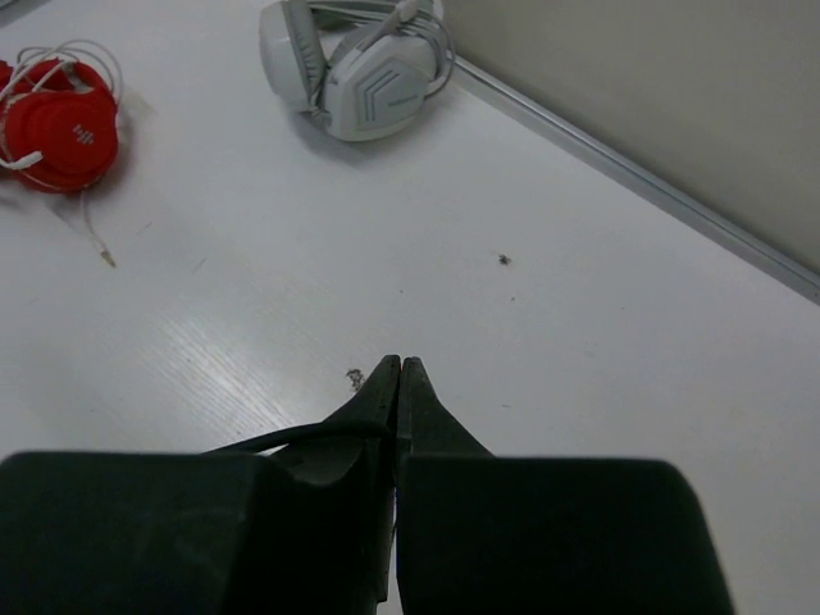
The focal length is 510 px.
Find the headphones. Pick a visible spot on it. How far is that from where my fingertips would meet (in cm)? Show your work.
Where the fingertips would meet: pixel (401, 368), depth ~ 14.9 cm
Headphones: pixel (393, 60), depth ~ 42.6 cm
Forward = object depth - fingertip depth = 42.6 - 14.9 = 27.7 cm
Right of the fingertips ~ -1.7 cm
Down from the fingertips ~ -22.6 cm
Total distance = sqrt(forward**2 + right**2 + down**2) = sqrt(27.7**2 + (-1.7)**2 + (-22.6)**2) = 35.8 cm
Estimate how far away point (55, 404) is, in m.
0.374
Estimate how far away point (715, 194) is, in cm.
48.9
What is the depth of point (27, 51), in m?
0.515
